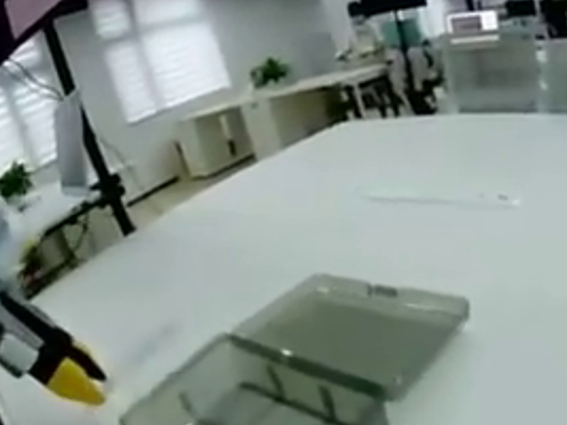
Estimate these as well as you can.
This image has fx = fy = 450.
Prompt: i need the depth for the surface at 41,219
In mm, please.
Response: About 968 millimeters.

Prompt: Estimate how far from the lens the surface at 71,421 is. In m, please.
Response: Roughly 0.374 meters from the viewpoint.

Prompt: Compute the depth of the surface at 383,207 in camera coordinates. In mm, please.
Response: Around 638 millimeters.

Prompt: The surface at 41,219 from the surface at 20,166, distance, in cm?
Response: approx 255.0 centimeters

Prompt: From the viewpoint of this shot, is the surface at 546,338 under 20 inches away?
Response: yes

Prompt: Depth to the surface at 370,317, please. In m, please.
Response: Close to 0.348 meters.

